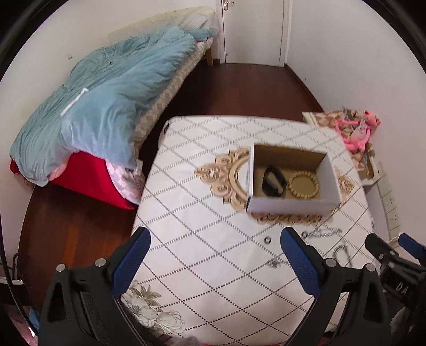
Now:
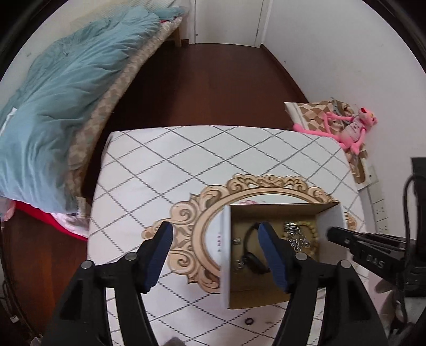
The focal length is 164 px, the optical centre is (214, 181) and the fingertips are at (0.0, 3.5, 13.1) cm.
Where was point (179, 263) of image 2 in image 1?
[218, 189]
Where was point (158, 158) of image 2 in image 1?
[207, 132]
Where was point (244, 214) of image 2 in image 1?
[264, 161]
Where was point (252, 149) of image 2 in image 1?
[270, 131]
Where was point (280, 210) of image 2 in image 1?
[289, 160]
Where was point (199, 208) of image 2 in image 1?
[234, 158]
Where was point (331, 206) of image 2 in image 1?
[322, 157]
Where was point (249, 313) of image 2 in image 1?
[268, 232]
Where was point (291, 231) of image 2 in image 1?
[297, 179]
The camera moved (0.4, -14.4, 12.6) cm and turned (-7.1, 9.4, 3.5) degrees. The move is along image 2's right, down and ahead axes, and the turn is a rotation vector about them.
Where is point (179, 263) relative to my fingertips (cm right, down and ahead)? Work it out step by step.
In image 1: (218, 189)
Lens distortion: too large to triangulate
Depth by eye ~ 21.5 cm
Right of the camera ~ -5.1 cm
Down from the camera ~ 12.1 cm
From the fingertips = (right, down, depth) - fingertips = (-5.1, 12.1, 21.5) - (0.0, 3.5, 13.1) = (-5.1, 8.6, 8.4) cm
Between the fingers? no
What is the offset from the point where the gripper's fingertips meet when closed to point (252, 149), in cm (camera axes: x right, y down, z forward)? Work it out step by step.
In image 1: (270, 131)
Lens distortion: too large to triangulate
Depth by eye ~ 30.4 cm
Right of the camera ~ 7.2 cm
Down from the camera ~ -6.0 cm
From the fingertips = (right, down, depth) - fingertips = (7.2, -6.0, 30.4) - (0.0, 3.5, 13.1) = (7.2, -9.5, 17.3) cm
Between the fingers? no
